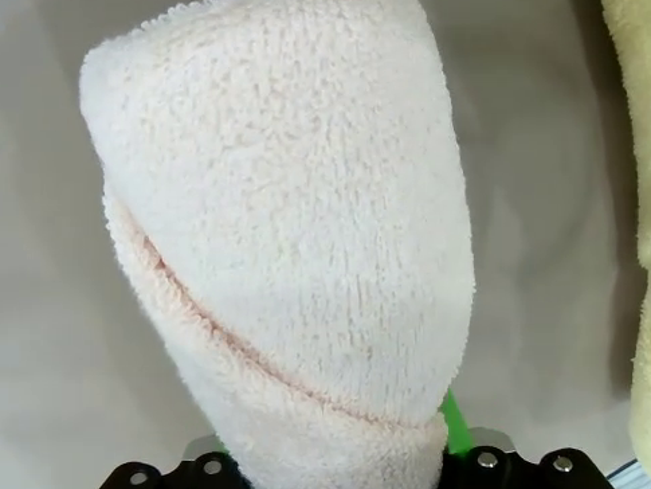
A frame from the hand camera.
the surface at (x=34, y=215) depth estimate = 14 centimetres
the surface at (x=59, y=81) depth estimate = 12 centimetres
the surface at (x=552, y=225) depth estimate = 16 centimetres
the surface at (x=509, y=178) depth estimate = 15 centimetres
the surface at (x=85, y=238) depth estimate = 14 centimetres
the surface at (x=294, y=282) depth estimate = 8 centimetres
distance from camera to the surface at (x=54, y=324) = 16 centimetres
